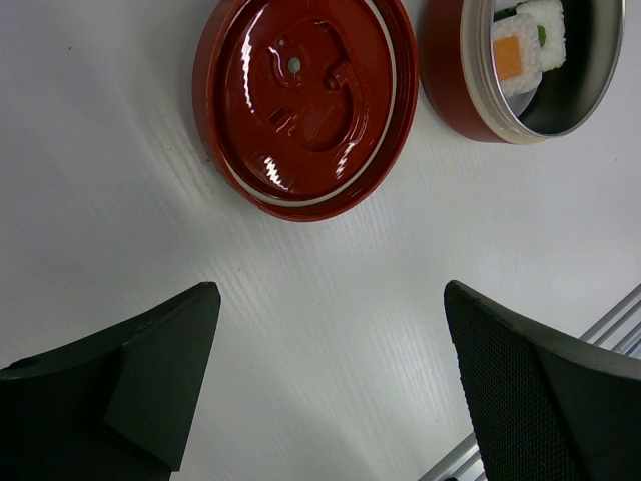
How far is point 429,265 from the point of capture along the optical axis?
0.892 feet

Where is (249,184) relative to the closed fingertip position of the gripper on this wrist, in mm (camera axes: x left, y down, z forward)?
(36, -45, 31)

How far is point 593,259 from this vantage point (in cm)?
36.9

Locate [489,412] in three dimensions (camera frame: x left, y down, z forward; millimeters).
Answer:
(-45, 47, 107)

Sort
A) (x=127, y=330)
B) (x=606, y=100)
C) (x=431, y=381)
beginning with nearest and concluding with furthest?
(x=127, y=330) → (x=431, y=381) → (x=606, y=100)

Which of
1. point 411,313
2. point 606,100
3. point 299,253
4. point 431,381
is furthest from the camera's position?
point 606,100

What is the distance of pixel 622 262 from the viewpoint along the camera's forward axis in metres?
0.396

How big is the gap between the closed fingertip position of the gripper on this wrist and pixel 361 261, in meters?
0.098

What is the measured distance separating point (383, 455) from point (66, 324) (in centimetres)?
23.5

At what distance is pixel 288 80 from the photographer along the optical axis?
6.94 inches

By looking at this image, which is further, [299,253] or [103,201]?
[299,253]

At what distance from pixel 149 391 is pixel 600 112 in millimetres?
383

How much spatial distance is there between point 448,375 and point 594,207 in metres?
0.205

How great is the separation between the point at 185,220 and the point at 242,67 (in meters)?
0.077

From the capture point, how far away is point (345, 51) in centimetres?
18.4

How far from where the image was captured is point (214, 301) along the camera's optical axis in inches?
5.72

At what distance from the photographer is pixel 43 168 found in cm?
16.0

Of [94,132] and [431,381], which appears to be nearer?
[94,132]

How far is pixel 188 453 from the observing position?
0.218 metres

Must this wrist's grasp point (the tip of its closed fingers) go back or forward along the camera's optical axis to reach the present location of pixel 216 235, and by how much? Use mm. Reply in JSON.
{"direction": "forward", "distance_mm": 50}

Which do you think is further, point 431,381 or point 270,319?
point 431,381

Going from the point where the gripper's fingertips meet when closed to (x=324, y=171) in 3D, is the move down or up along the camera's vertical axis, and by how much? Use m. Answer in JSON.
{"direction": "up", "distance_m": 0.055}

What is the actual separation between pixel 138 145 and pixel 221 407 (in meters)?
0.147

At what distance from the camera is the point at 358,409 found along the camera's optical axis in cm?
27.1

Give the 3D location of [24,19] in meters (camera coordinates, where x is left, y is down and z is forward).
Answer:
(0.114, -0.084, 0.147)

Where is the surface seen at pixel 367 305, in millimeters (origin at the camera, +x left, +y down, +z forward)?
(-27, 41, 254)

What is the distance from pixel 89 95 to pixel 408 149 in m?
0.170
